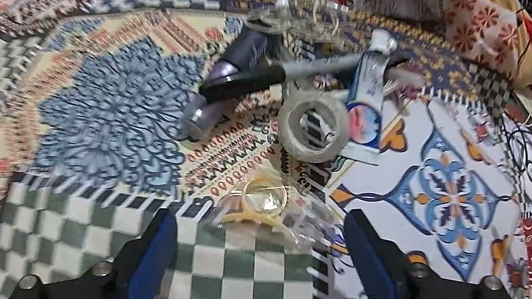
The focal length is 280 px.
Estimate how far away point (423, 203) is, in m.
0.15
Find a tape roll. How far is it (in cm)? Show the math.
Position in the image: (303, 102)
Opposite edges: (313, 90), (313, 162)
Size in the image = 162 - 90 = 72 px
True size ≈ 3.8 cm
Depth = focal length * true size / size in the image = 280 * 3.8 / 72 = 14.8 cm
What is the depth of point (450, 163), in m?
0.17
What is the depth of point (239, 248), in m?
0.13
